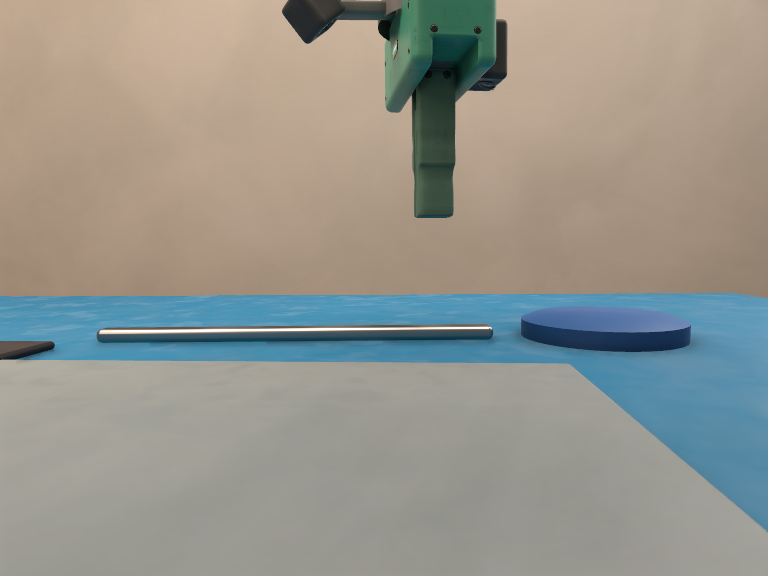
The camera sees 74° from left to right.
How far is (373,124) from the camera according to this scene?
45.41 inches

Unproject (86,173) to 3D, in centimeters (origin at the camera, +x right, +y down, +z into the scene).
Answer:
(-70.9, -27.3, 122.1)

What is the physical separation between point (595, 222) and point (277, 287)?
0.734 meters

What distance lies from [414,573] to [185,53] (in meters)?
1.317

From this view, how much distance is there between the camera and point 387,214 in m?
1.168

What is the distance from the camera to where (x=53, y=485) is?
0.132m

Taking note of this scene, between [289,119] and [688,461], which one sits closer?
[688,461]

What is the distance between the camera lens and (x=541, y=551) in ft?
0.331

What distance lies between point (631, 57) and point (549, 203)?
348mm

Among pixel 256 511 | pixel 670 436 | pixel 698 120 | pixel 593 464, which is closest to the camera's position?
pixel 256 511

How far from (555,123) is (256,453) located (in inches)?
44.45

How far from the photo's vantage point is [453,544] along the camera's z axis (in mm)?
103

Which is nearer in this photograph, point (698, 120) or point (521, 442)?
point (521, 442)

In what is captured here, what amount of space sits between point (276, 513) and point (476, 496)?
0.155 ft

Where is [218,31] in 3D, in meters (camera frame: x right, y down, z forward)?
(-0.376, -0.583, 1.166)

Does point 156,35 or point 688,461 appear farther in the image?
point 156,35

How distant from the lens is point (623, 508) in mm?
117

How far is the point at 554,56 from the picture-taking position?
110.8 cm

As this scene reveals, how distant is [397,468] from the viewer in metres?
0.139

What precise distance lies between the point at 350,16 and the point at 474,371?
0.221 meters

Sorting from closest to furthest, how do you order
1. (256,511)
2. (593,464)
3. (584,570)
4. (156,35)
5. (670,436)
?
(584,570) → (256,511) → (593,464) → (670,436) → (156,35)

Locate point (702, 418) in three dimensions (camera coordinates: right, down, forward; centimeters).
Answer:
(12.0, 4.9, 19.3)

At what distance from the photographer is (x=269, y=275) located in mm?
1203
